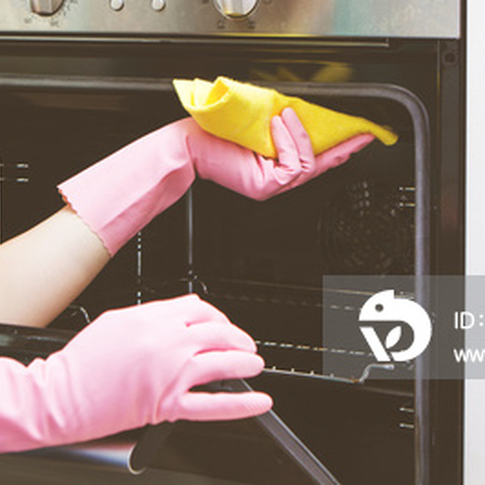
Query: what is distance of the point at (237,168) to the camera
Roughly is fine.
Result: 174 cm
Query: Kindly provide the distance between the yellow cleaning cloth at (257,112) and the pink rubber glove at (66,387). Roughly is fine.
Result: 42 cm
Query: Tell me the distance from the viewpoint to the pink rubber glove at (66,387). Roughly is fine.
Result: 139 cm
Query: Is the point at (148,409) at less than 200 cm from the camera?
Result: yes
